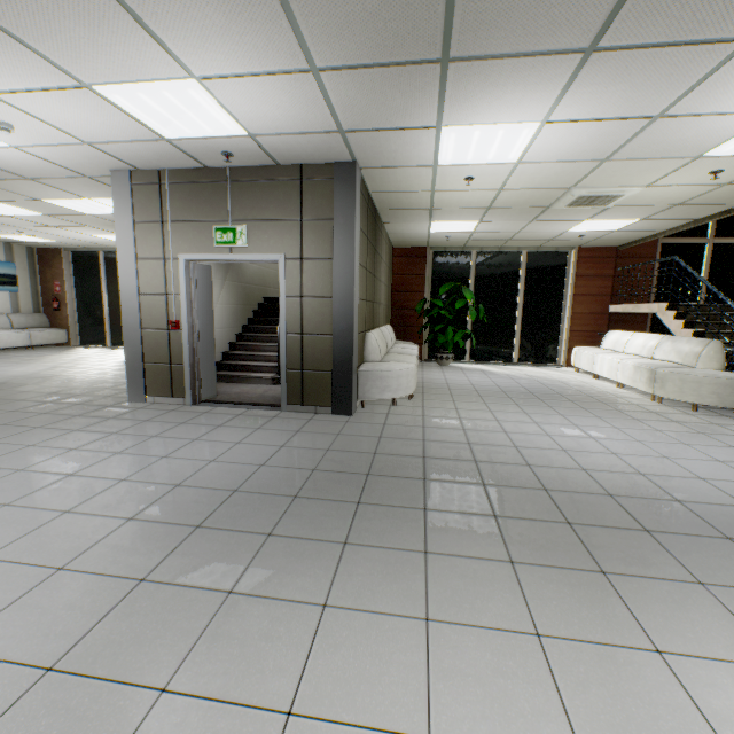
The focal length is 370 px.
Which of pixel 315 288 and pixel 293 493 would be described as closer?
pixel 293 493

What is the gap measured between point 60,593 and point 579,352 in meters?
10.2

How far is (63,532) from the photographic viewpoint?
2.35 meters

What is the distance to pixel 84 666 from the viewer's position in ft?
4.86

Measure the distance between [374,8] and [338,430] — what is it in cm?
373

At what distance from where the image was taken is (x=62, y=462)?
3.38 meters

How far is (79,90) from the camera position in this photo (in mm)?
3195

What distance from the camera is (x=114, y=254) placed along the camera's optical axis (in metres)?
12.2

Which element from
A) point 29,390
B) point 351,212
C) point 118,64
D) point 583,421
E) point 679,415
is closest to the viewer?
point 118,64

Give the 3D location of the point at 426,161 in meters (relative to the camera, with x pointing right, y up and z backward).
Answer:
(0.73, 2.54, -4.54)

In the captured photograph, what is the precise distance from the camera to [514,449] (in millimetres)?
3984

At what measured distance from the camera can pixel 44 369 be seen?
810 centimetres

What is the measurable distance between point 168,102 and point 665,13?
3.83 m

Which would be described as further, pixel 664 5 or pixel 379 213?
pixel 379 213

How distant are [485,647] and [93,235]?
40.8ft

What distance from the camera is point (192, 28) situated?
2457mm

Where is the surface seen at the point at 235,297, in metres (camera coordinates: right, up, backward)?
(-2.93, 1.55, -8.19)

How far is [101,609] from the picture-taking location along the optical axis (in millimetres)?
1763

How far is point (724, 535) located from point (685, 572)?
702mm

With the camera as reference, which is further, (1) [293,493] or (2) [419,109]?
(2) [419,109]

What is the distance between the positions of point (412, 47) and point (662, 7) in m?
1.51

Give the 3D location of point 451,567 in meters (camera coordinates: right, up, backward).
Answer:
(0.48, -1.15, -2.11)

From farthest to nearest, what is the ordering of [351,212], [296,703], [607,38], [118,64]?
[351,212], [118,64], [607,38], [296,703]
